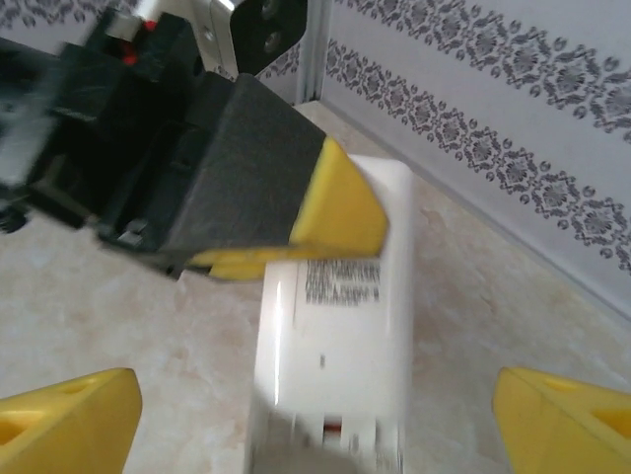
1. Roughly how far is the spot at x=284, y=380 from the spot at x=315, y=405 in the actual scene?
0.012 meters
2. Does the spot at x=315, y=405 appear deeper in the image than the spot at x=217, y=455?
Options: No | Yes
No
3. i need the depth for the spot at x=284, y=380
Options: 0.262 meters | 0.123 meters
0.123 meters
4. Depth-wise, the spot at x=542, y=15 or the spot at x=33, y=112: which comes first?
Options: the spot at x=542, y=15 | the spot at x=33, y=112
the spot at x=33, y=112
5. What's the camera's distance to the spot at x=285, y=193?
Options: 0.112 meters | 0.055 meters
0.112 meters
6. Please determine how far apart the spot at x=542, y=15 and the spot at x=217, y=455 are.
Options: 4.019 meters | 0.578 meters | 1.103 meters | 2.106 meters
0.578 meters
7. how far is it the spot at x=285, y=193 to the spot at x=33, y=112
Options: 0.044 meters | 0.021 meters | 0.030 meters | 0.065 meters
0.065 meters
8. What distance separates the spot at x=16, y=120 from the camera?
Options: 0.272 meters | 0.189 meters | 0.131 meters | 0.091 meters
0.091 meters
